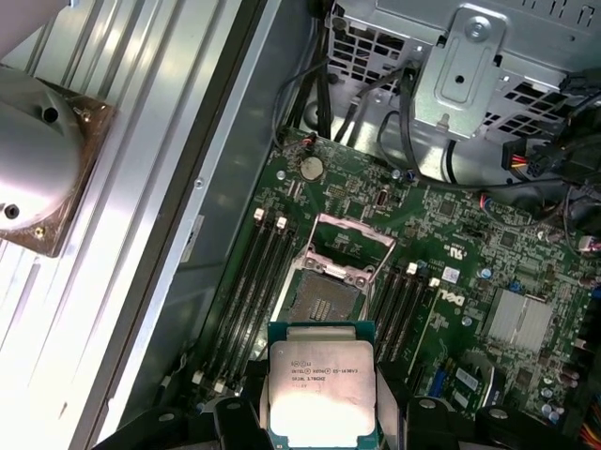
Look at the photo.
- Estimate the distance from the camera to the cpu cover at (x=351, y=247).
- 32.6 cm
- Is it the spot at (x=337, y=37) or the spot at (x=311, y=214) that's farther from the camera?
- the spot at (x=311, y=214)
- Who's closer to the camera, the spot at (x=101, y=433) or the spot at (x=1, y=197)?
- the spot at (x=101, y=433)
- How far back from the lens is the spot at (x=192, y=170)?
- 18.3 cm
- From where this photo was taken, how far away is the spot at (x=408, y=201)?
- 32.6 cm
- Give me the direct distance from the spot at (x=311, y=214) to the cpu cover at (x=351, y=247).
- 4.6 cm
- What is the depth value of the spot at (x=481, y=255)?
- 32.1 cm
